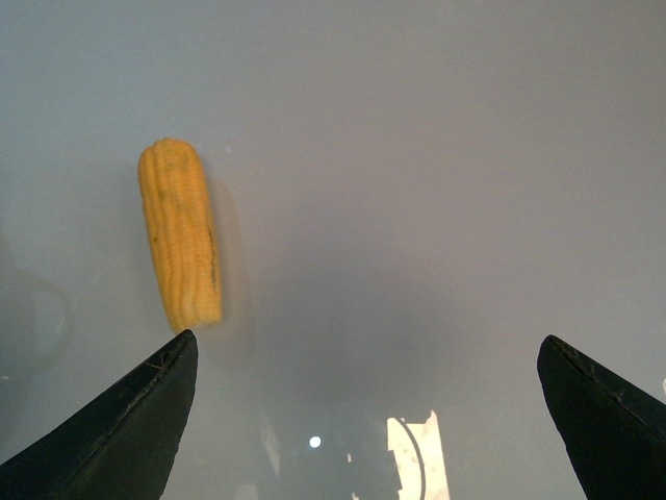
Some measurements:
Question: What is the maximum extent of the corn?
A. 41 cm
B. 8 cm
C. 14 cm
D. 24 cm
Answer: C.

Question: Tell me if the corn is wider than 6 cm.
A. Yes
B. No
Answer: B.

